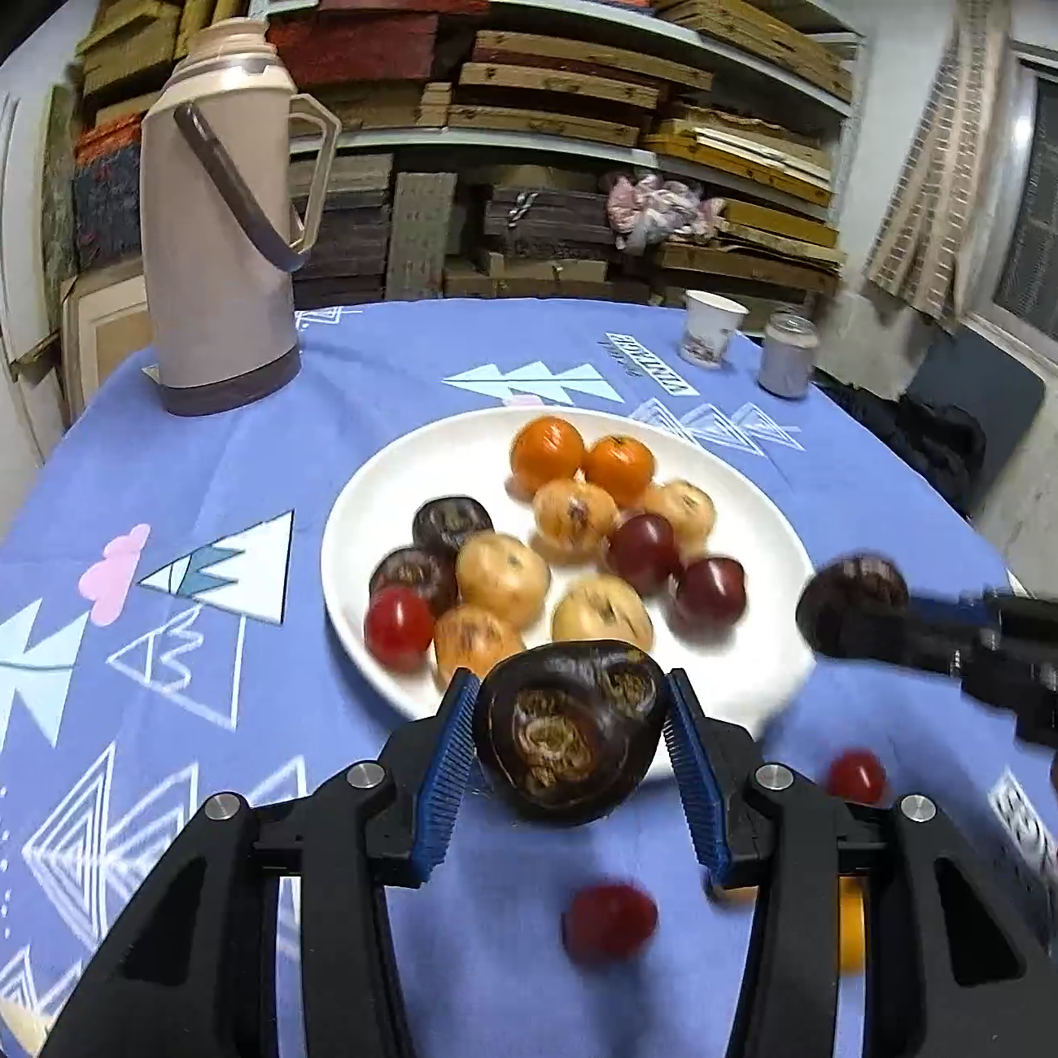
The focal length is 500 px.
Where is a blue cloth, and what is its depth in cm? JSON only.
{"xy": [163, 456], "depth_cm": 30.6}
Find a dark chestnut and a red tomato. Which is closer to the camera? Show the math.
Dark chestnut: at (570, 729), depth ≈ 10.1 cm
Red tomato: at (609, 920), depth ≈ 12.8 cm
Depths: 10.1 < 12.8
Closer: dark chestnut
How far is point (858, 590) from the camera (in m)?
0.142
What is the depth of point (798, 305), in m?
1.534
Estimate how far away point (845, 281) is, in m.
1.434
